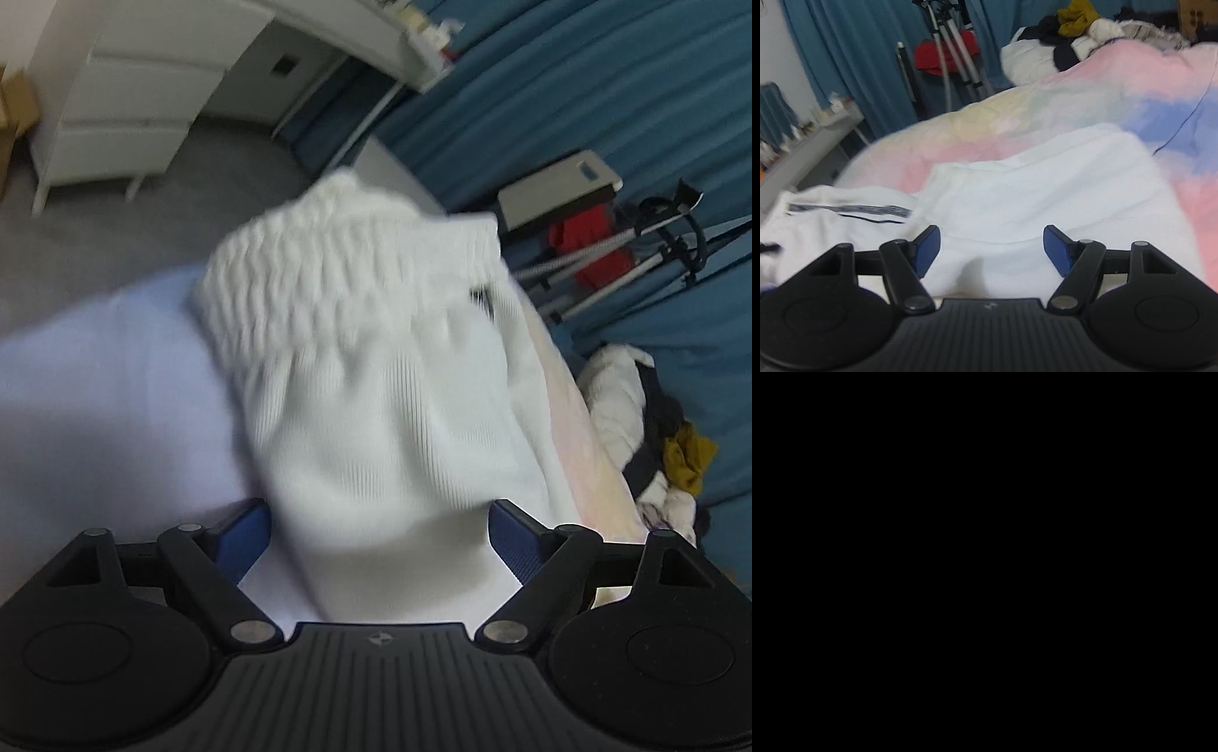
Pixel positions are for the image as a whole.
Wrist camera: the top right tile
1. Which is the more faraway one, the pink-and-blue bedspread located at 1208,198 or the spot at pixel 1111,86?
The spot at pixel 1111,86
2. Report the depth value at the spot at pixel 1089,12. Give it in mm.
925 mm
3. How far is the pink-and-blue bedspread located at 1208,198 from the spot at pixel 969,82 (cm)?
151.2 cm
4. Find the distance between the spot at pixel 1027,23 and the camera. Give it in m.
1.317 m
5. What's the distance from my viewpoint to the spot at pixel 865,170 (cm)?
57.8 cm
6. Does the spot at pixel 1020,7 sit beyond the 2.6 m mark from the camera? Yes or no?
No
